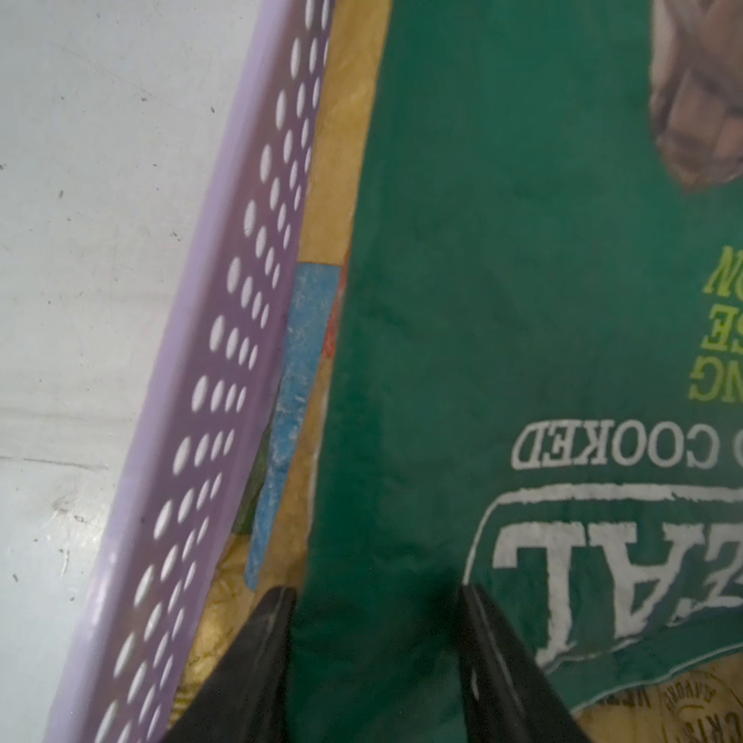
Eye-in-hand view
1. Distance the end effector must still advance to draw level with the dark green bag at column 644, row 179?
1.8 in
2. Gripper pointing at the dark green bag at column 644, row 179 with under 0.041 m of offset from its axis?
no
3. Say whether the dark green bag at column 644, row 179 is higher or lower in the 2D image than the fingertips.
higher
